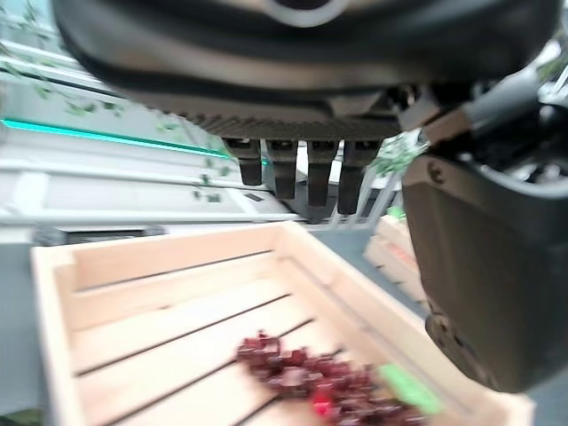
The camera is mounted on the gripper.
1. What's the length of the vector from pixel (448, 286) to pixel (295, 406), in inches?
11.8 in
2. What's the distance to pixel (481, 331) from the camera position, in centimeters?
7.3 cm
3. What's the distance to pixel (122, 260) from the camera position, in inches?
11.7 in
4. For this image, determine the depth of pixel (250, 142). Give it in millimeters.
124 mm
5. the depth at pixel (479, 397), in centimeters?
29.7 cm
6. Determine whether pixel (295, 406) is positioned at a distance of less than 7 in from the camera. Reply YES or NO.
NO
